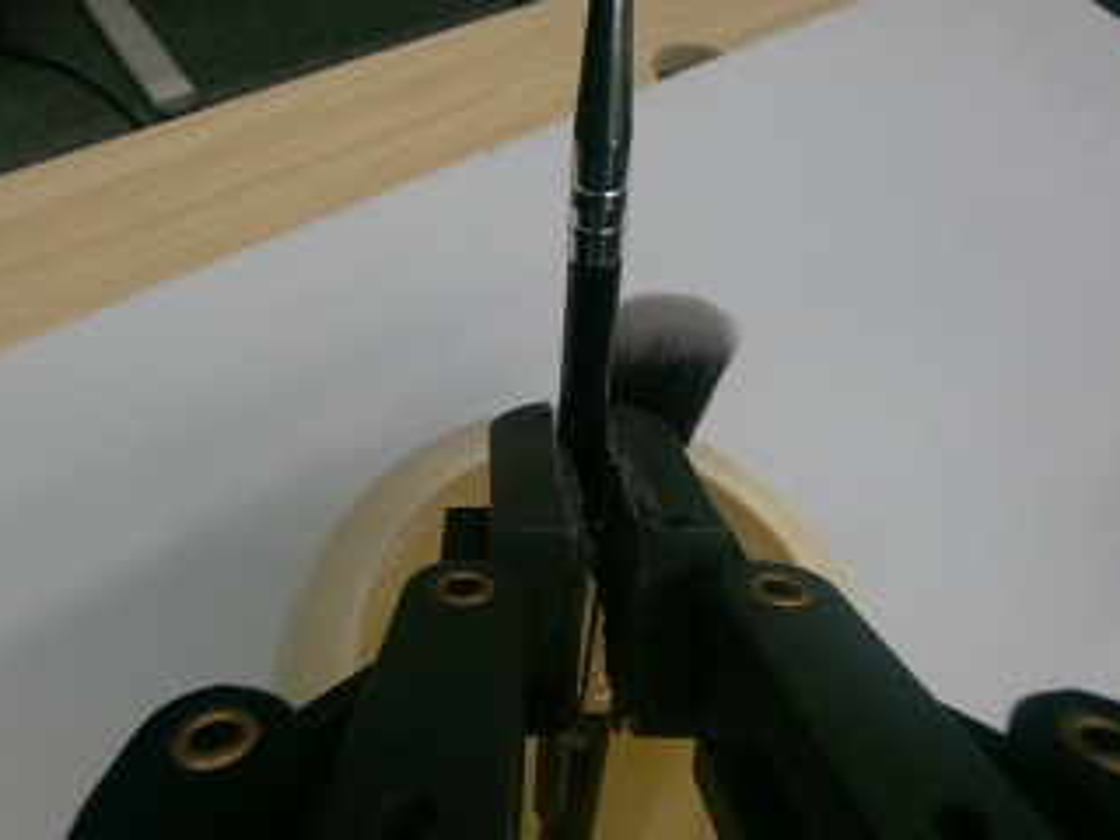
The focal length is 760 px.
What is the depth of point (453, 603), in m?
0.072
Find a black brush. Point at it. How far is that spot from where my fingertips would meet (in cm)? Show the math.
Where the fingertips would meet: at (572, 470), depth ≈ 11.4 cm
Black brush: at (673, 341), depth ≈ 9.4 cm
Forward = object depth - fingertip depth = 9.4 - 11.4 = -2.0 cm
Right of the fingertips ≈ 1.1 cm
Down from the fingertips ≈ -1.7 cm
Distance = √(forward² + right² + down²) = √((-2.0)² + 1.1² + (-1.7)²) = 2.8 cm
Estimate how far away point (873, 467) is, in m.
0.262
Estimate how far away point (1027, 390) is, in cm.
28.9
